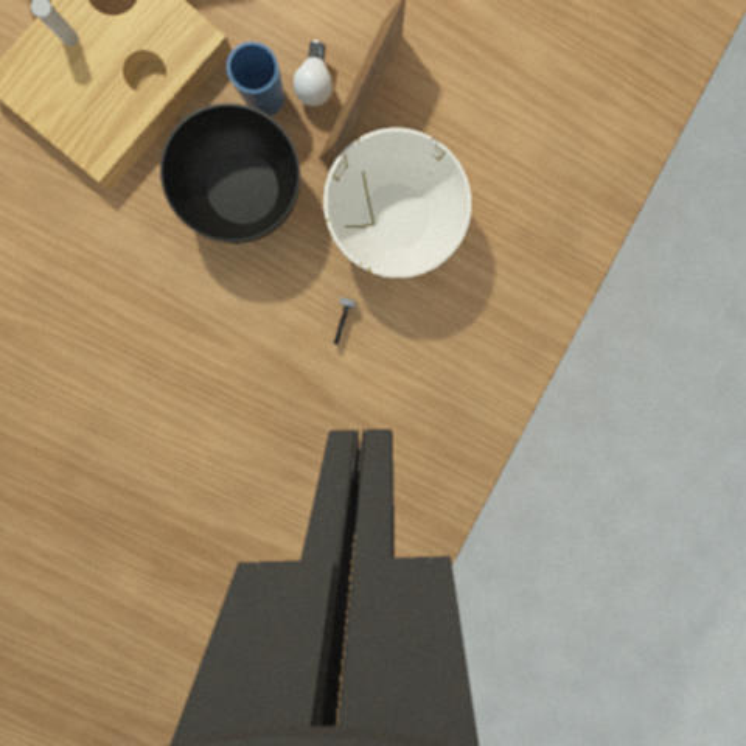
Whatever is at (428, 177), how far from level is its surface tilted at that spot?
44 degrees.
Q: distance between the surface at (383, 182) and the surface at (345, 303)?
0.090 metres.
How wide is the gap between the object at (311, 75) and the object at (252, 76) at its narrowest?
0.007 metres.
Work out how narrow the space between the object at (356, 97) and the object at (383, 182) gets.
0.004 metres.
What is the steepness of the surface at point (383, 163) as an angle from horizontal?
47 degrees.
